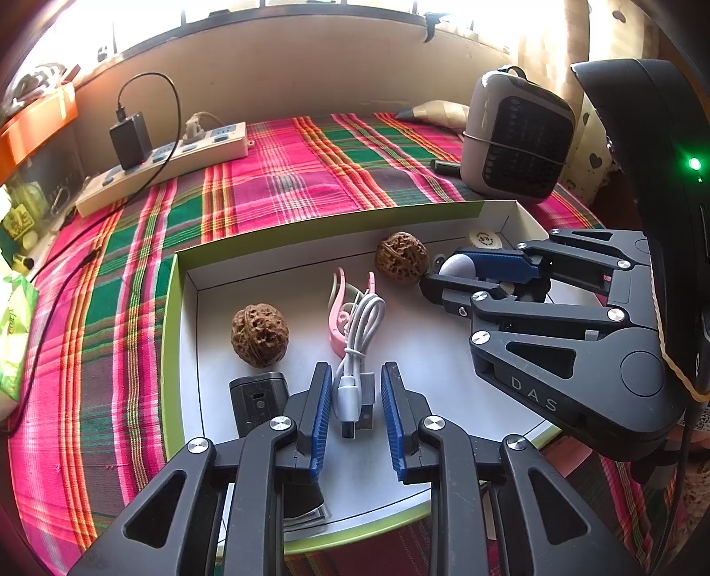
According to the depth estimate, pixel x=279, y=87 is 35.8cm from the camera.
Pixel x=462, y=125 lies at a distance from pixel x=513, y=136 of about 21.8cm.
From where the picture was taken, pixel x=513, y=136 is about 18.3cm away.
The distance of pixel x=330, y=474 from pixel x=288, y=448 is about 4.5cm.
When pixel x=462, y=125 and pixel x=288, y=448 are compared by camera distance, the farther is pixel x=462, y=125.
